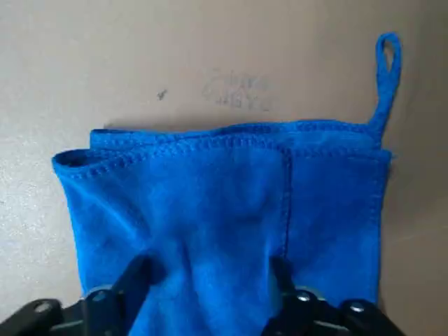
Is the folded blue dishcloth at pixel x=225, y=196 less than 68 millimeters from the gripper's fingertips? Yes.
